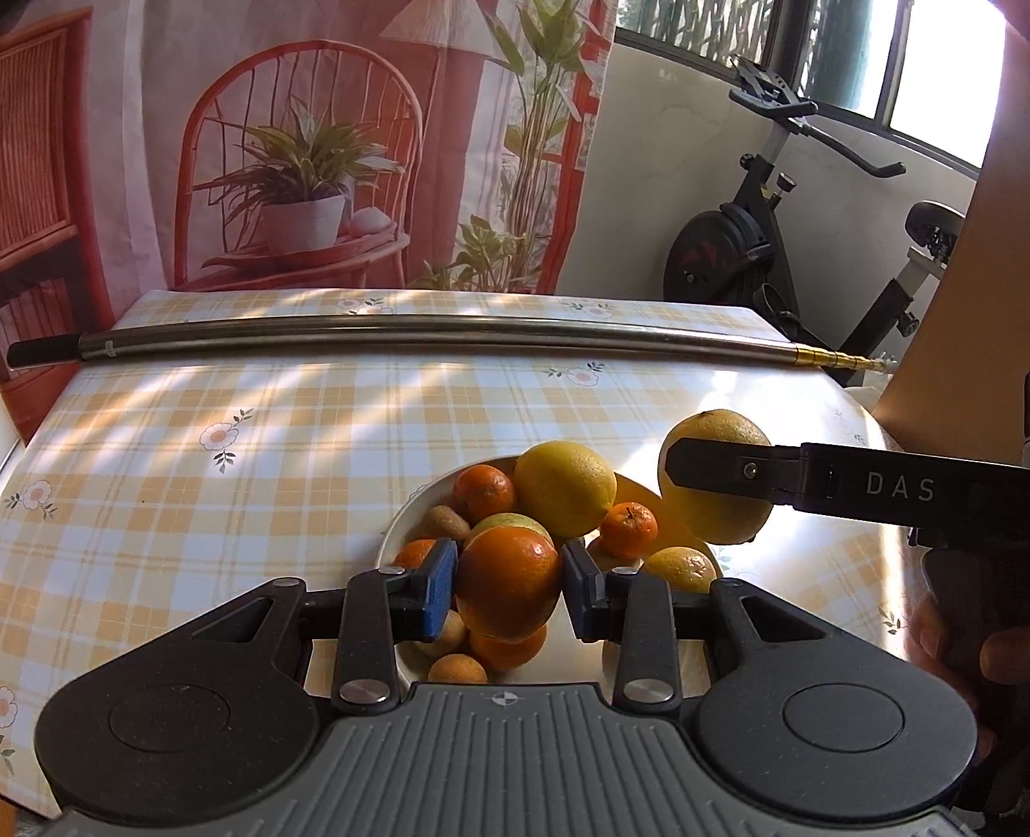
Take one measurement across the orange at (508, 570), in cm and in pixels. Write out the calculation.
True size ≈ 3.4 cm
Endpoints: (503, 640), (512, 526)
Apparent size = √((512 - 503)² + (640 - 526)²) = 114 px
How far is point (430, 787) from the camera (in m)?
0.043
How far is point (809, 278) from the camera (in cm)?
121.2
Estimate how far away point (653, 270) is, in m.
1.618
